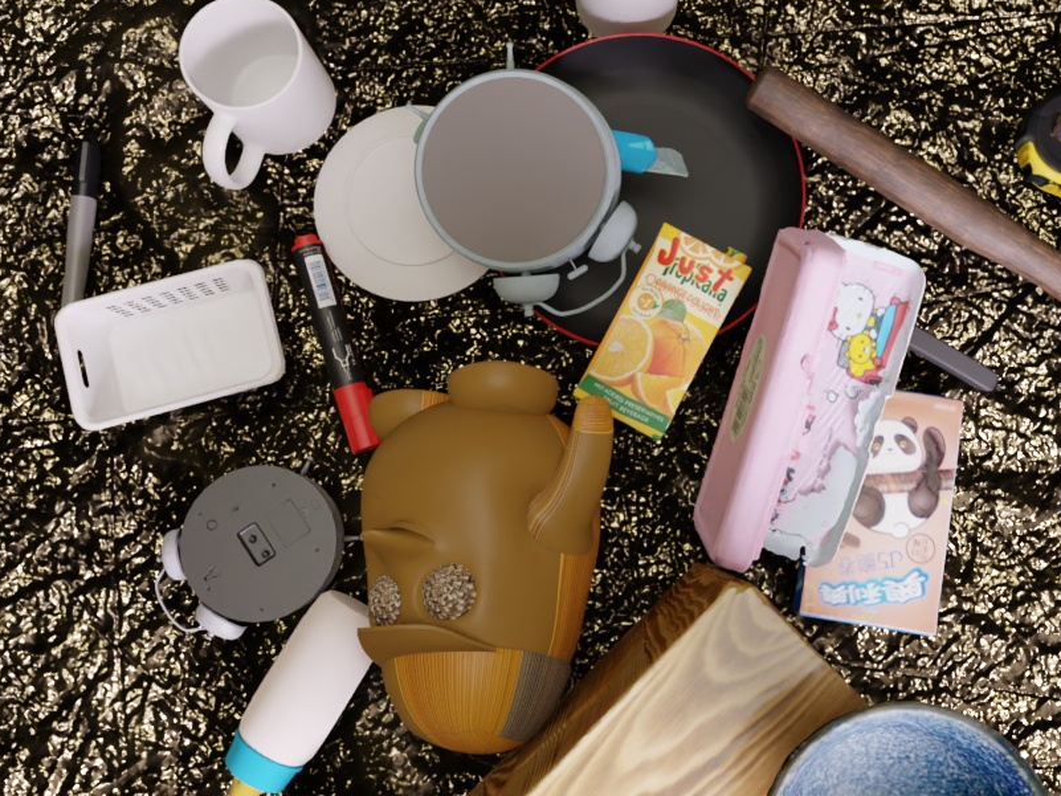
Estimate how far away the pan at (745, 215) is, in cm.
78.5
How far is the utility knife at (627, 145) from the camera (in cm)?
76.3
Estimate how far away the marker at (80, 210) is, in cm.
79.2
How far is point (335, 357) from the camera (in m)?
0.777
